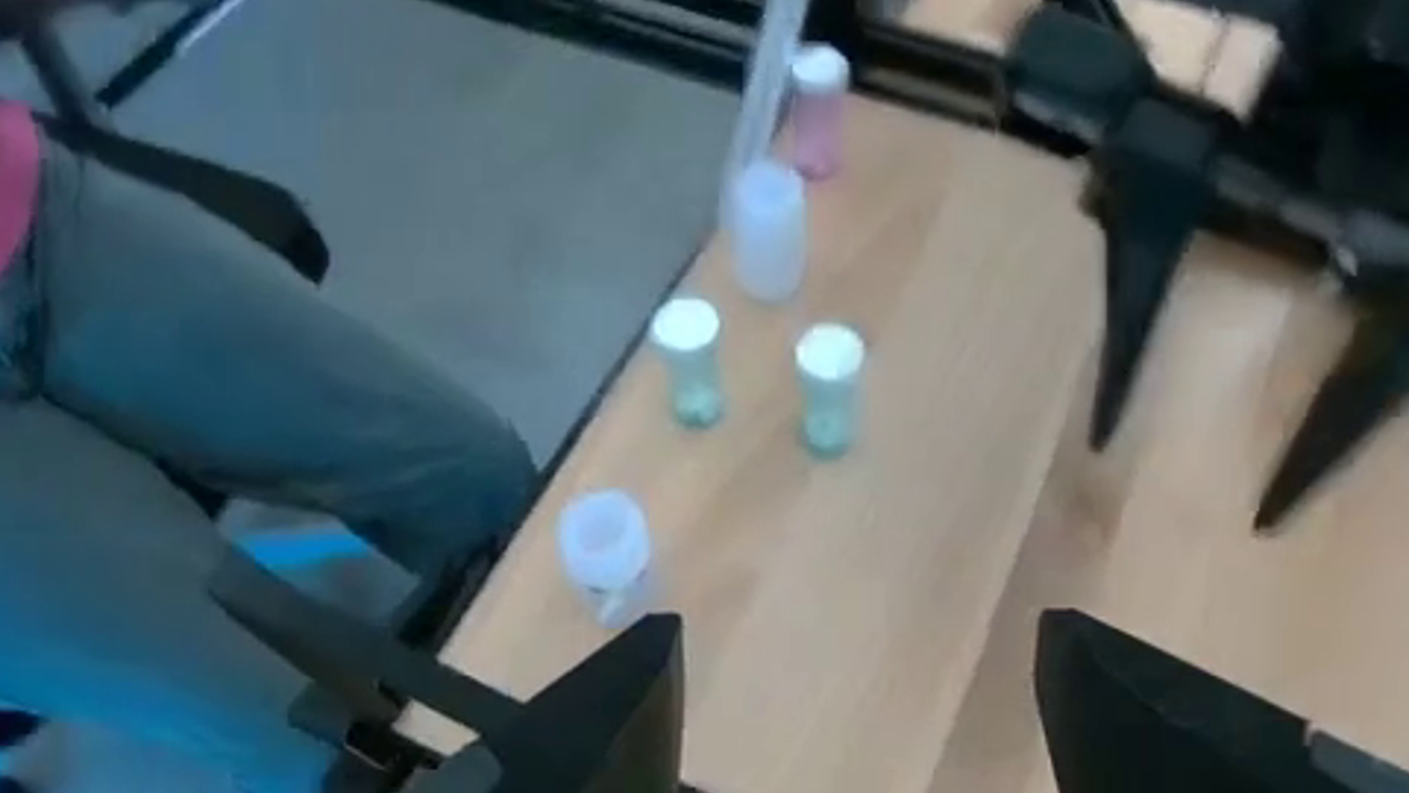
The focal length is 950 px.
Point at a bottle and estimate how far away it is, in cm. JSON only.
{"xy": [820, 69], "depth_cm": 46.2}
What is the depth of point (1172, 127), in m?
0.236
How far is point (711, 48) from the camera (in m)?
1.873
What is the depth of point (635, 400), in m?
0.437
